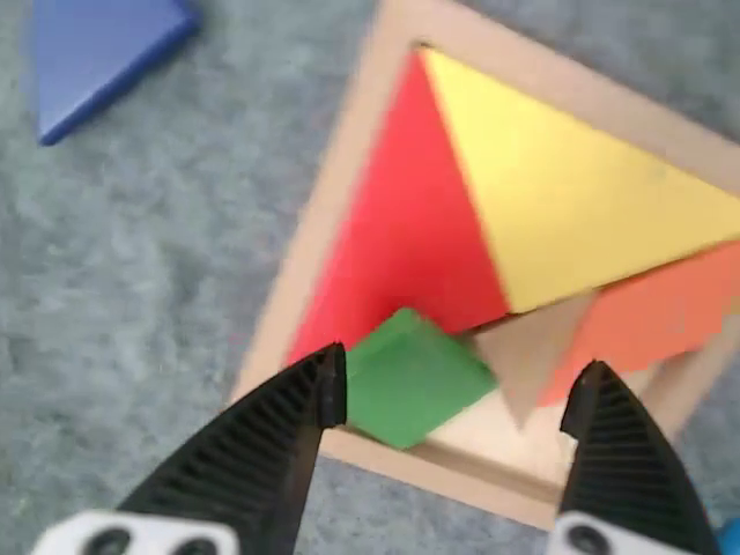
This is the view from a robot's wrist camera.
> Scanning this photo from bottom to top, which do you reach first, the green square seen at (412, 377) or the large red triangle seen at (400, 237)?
the green square
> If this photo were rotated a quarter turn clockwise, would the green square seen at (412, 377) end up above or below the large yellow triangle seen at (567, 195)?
above
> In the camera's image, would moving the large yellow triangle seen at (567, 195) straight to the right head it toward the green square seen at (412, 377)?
no
